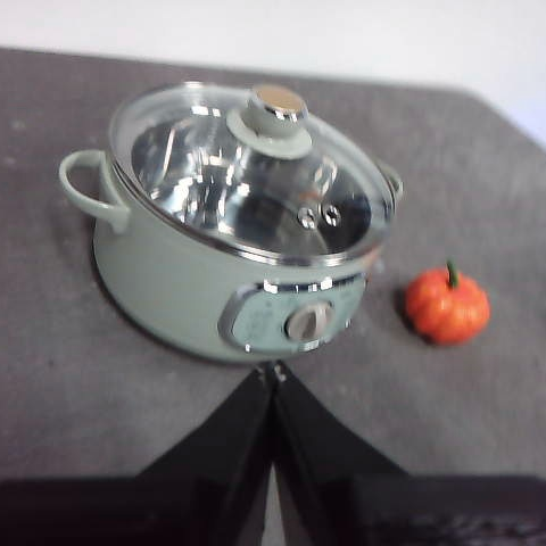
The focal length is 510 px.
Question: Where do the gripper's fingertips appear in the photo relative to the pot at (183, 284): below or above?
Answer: Below

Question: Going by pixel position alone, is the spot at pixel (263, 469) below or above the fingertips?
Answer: Below

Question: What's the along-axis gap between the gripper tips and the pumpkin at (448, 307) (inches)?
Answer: 14 inches

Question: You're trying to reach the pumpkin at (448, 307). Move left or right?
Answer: Right

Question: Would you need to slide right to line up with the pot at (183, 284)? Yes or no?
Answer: No

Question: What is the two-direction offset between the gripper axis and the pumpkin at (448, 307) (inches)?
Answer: 7 inches right / 5 inches down

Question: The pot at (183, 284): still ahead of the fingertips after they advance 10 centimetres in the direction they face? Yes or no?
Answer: Yes

